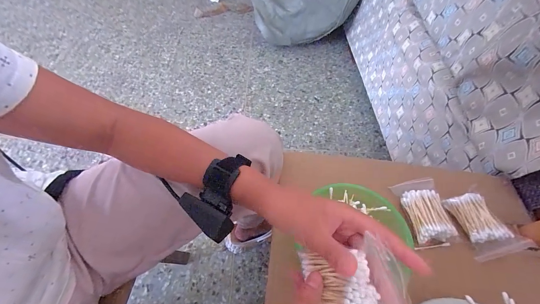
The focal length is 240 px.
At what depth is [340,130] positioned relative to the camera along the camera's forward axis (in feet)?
3.530

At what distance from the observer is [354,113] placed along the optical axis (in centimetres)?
113.9

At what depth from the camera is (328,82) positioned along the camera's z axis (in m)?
1.251

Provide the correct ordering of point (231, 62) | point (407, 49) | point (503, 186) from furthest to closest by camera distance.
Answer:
point (231, 62) → point (407, 49) → point (503, 186)

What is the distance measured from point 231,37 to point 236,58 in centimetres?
17.6

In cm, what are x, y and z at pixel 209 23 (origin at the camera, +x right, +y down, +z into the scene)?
(-37.6, -79.8, 148.4)

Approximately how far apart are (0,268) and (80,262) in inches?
4.92

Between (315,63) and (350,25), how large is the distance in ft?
0.862

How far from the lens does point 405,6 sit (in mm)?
857

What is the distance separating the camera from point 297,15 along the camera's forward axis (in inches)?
50.72

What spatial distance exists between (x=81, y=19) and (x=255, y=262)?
170.5 centimetres

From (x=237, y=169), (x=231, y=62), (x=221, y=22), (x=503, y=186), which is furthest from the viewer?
(x=221, y=22)

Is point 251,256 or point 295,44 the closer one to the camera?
point 251,256

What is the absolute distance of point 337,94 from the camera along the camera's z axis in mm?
1202

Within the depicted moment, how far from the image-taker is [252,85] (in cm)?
121.0

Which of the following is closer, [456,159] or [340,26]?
[456,159]

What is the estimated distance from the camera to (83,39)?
1322mm

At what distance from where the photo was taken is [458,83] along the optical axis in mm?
610

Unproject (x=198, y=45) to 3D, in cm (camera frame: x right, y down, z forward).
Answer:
(-40.4, -60.2, 135.3)

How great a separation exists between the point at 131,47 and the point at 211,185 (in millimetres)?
1379

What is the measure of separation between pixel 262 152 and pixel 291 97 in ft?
2.869

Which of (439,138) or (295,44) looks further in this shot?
(295,44)

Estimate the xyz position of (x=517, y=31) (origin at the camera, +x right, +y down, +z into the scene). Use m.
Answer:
(0.454, -0.220, 0.439)
